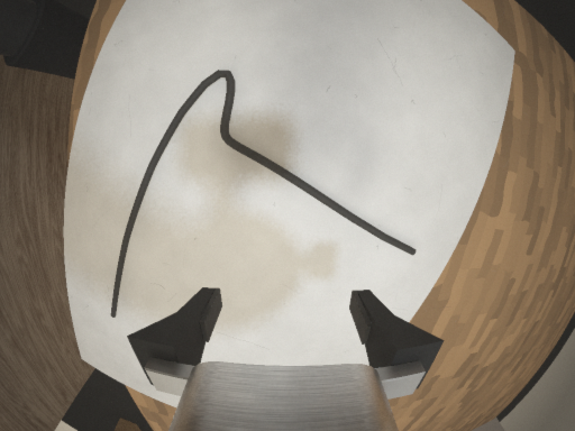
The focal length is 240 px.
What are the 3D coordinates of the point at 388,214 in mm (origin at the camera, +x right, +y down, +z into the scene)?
(74, 0, 167)

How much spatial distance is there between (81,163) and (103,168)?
0.029 m

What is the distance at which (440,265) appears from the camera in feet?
0.594

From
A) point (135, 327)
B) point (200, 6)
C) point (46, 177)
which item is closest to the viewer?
point (200, 6)

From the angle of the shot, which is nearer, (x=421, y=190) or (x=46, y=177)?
(x=421, y=190)

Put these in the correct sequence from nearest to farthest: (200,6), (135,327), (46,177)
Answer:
(200,6), (135,327), (46,177)

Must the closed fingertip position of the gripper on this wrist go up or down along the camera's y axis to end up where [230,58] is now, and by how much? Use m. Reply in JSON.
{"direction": "up", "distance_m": 0.144}

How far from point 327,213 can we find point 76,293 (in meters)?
0.274

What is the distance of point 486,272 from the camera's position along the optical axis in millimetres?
187

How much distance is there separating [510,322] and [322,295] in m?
0.307

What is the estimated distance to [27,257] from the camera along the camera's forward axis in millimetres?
295

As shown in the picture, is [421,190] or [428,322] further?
[428,322]

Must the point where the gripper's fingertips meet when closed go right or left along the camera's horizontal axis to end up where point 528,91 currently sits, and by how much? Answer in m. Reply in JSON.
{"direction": "right", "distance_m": 0.251}

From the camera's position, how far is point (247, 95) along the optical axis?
14.3cm

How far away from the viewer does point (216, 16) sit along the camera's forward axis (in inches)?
4.93

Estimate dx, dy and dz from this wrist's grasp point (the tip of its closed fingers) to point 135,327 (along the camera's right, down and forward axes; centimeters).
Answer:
(-15.4, 7.5, 8.7)

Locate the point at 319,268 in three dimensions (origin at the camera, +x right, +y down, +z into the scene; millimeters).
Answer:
(24, 40, 177)

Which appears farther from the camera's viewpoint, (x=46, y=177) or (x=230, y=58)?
(x=46, y=177)

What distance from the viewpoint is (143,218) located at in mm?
164

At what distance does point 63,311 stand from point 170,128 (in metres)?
0.643

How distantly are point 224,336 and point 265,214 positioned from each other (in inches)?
4.77

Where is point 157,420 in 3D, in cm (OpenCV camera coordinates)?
(-21.5, 34.0, 25.6)

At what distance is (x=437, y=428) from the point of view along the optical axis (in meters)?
0.300

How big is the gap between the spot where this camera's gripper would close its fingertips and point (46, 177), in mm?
605

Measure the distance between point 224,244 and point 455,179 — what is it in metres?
0.188

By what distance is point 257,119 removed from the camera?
14.8cm

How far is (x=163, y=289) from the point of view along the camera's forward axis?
0.593 feet
